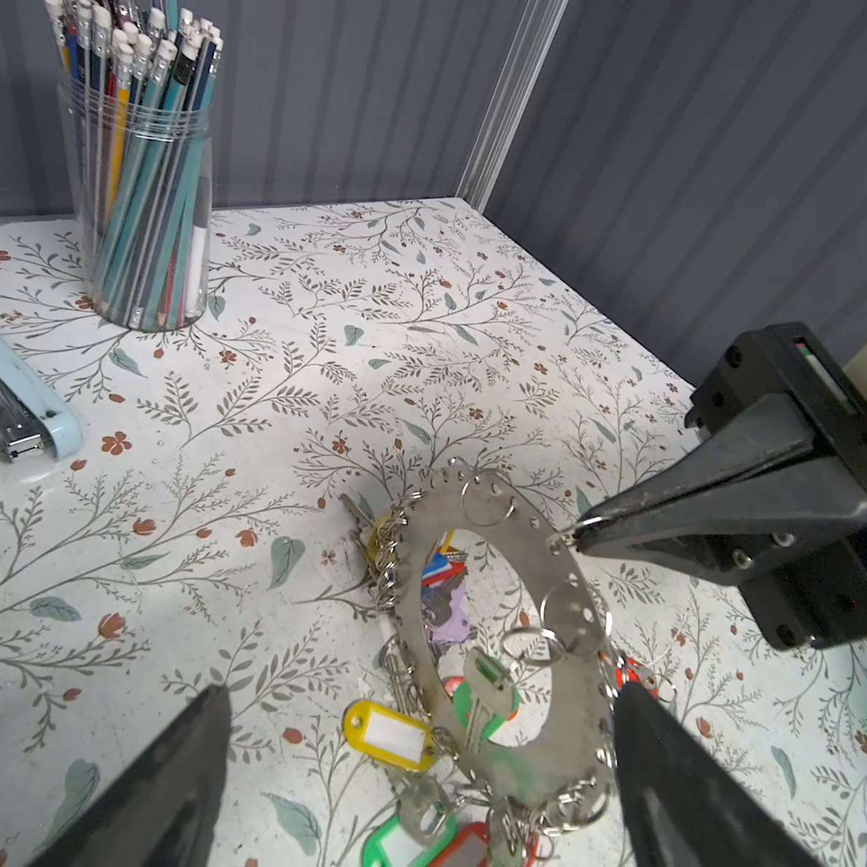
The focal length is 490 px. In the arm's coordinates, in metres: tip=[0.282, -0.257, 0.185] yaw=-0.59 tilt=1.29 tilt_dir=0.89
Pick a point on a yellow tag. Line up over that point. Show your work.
Yellow tag: pixel (383, 732)
Spot straight below the gripper: (290, 862)
Error right in the picture ≈ 0.034 m
Error up in the picture ≈ 0.046 m
Picture right, in the arm's axes = (cos(yaw), sin(yaw)) = (cos(-0.59), sin(-0.59)) = (0.831, -0.556)
Picture up, in the arm's axes = (-sin(yaw), cos(yaw)) = (0.556, 0.831)
Move = error right × picture right + error up × picture up = 0.034 × (0.831, -0.556) + 0.046 × (0.556, 0.831) = (0.054, 0.019) m
New position = tip + move = (0.282, -0.257) + (0.054, 0.019) = (0.336, -0.238) m
Distance to move = √(0.054² + 0.019²) = 0.057 m
Already lined up (within 0.02 m)? 0.057 ≥ 0.02, so no
